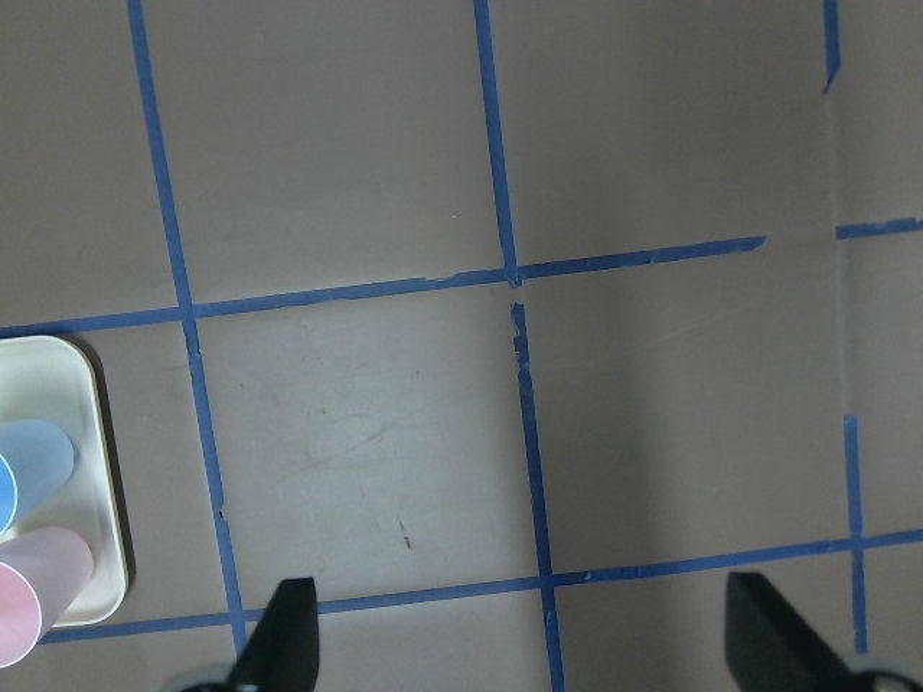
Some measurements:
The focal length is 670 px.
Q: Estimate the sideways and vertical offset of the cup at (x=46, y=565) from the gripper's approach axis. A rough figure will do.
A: Left: 12 inches, then down: 5 inches.
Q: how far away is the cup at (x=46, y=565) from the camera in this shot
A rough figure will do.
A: ~18 inches.
